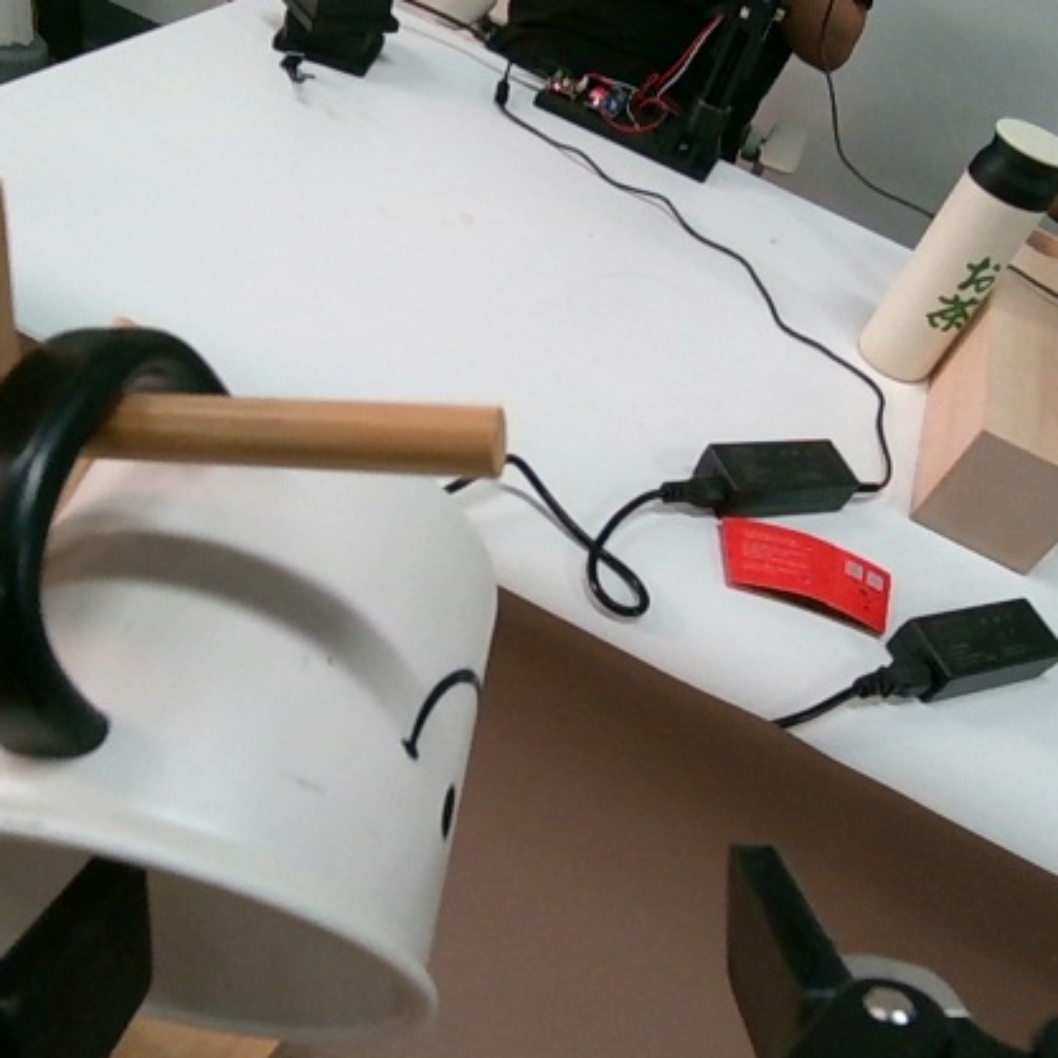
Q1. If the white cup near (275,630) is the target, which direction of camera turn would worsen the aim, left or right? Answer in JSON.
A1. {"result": "right"}

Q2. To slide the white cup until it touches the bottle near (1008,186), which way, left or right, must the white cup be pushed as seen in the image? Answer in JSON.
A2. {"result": "right"}

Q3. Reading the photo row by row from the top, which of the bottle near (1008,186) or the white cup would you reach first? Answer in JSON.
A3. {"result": "the bottle"}

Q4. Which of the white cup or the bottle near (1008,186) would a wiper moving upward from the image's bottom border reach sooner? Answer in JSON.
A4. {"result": "the white cup"}

